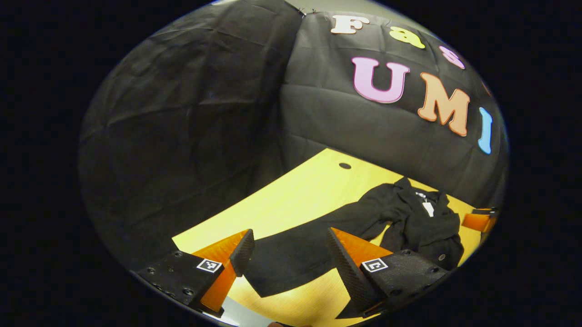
Please compare the point at [249, 232] and the point at [184, 182] and say which is nearer to the camera.
A. the point at [249, 232]
B. the point at [184, 182]

A

Which is closer to where the photo was taken from, the point at [346, 78] or the point at [187, 226]?
A. the point at [187, 226]
B. the point at [346, 78]

A

What's the depth of the point at [220, 78] in this frame?
A. 764 mm
B. 390 mm

B

What's the range from the camera to the point at [283, 131]?
A. 882 mm
B. 314 mm
C. 187 mm
D. 526 mm

A

